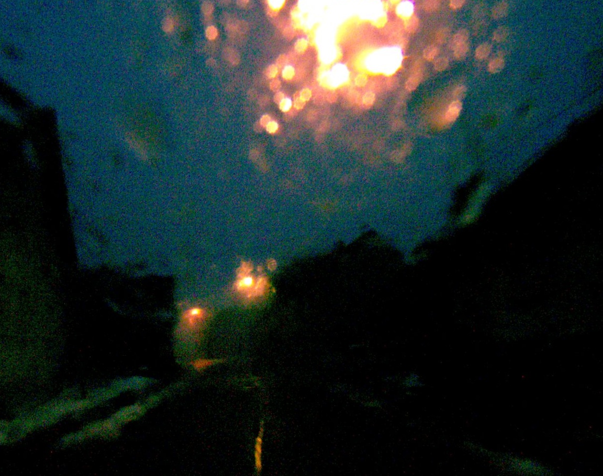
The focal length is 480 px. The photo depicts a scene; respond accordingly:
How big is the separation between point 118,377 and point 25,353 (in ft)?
24.8

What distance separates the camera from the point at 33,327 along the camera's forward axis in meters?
13.0

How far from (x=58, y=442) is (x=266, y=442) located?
4.03 meters

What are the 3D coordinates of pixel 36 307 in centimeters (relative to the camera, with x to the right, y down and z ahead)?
(-809, 198, 1351)

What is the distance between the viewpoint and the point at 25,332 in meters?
12.5

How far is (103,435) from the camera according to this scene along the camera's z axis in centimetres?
808

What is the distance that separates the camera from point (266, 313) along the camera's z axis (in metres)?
50.9

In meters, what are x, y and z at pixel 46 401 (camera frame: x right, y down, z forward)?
(-7.91, 4.90, 13.16)

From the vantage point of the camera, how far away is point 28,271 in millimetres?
12811

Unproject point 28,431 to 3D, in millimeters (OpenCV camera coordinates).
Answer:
(-5546, 3799, 8425)

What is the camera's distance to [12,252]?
37.4 feet

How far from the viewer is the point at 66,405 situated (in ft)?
40.8

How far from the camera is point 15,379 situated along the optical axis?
1089cm

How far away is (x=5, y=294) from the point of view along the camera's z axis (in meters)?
10.7
